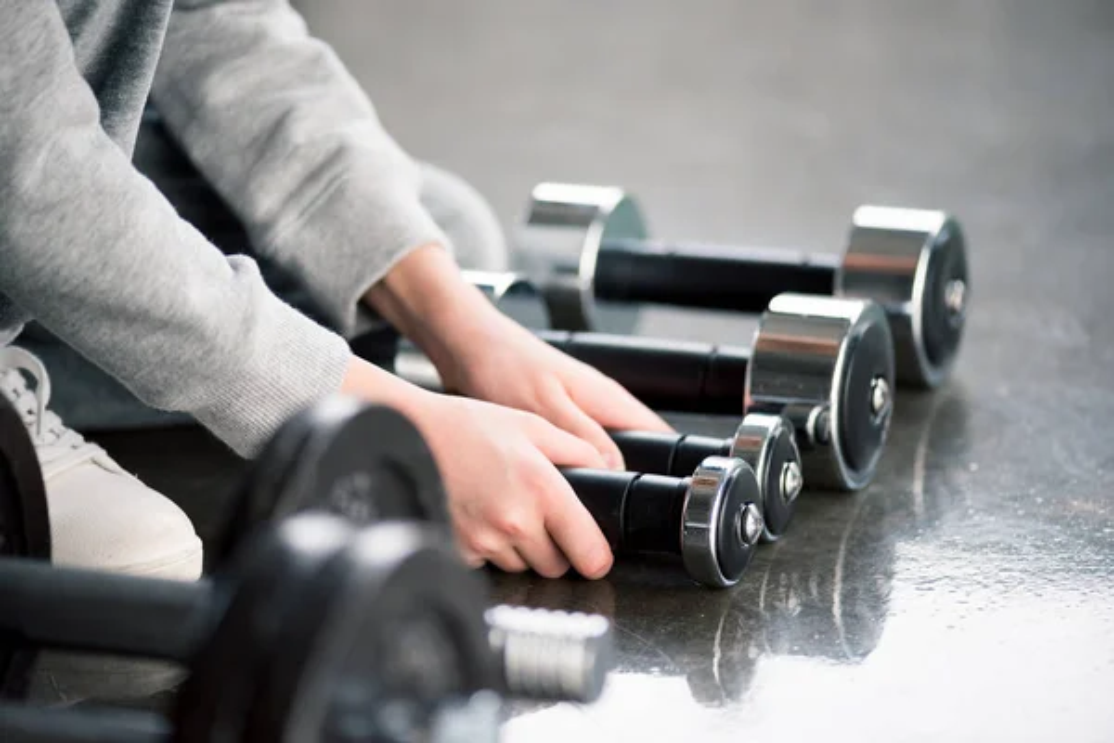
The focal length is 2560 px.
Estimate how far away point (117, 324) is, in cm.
112.8
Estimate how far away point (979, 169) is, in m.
2.086
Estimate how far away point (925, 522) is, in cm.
133.2
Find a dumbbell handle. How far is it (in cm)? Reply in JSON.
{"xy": [708, 273], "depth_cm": 157.4}
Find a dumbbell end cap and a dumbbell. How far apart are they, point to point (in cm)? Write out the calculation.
Dumbbell end cap: at (827, 381), depth: about 132.0 cm
Dumbbell: at (754, 277), depth: about 156.0 cm
Gap in the image plane: about 6.5 cm
Depth gap = 156.0 - 132.0 = 24.0 cm
Distance = sqrt(gap in the image plane^2 + depth gap^2) = sqrt(6.5^2 + 24.0^2) = 24.9 cm
